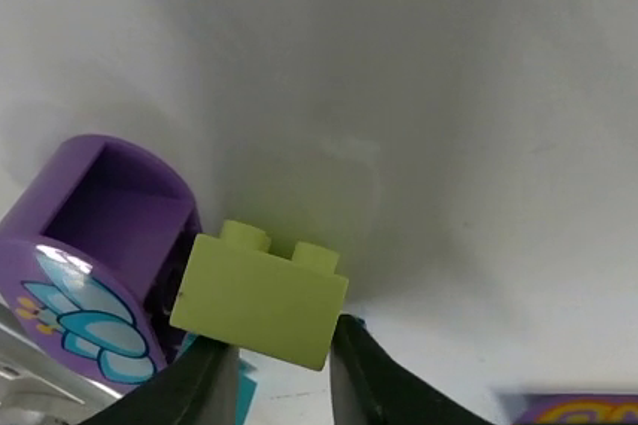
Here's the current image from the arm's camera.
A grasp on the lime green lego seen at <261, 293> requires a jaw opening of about 20 millimeters.
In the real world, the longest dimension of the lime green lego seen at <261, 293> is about 33 millimeters.
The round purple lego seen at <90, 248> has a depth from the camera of 118 millimeters.
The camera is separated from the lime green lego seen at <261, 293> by 120 millimeters.
